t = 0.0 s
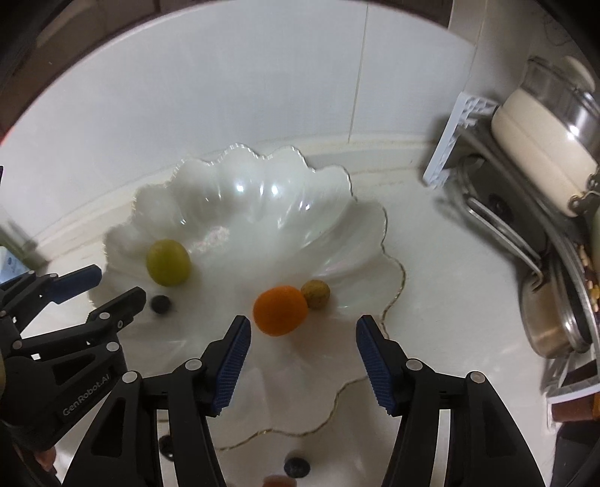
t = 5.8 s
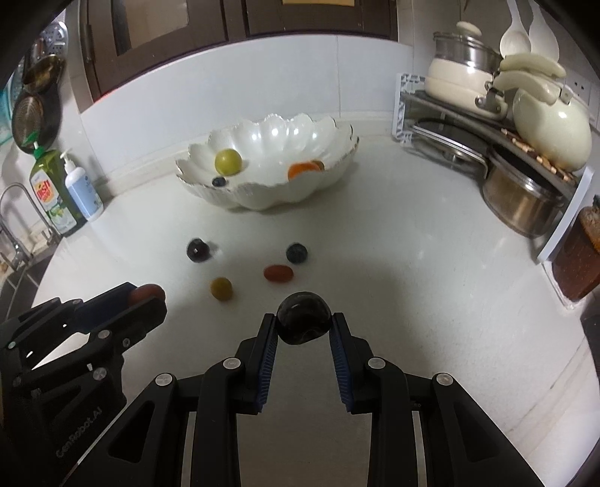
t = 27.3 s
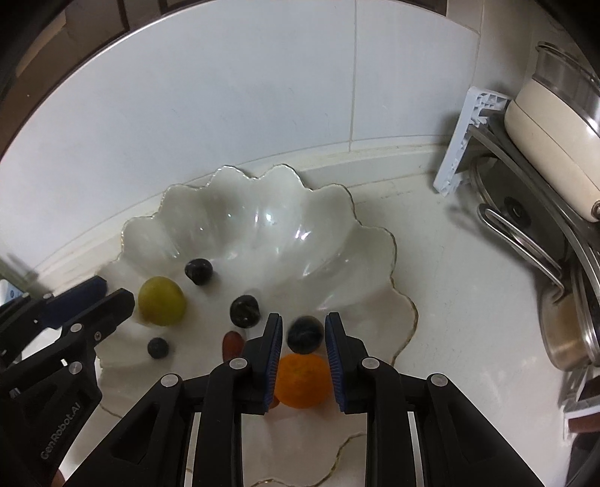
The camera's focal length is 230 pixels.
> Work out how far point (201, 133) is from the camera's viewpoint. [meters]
0.189m.
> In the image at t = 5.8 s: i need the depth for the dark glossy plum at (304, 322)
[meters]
0.109m.
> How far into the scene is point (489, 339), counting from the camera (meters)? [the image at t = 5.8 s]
0.163m.
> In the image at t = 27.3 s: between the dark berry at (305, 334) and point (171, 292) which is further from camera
Point (171, 292).
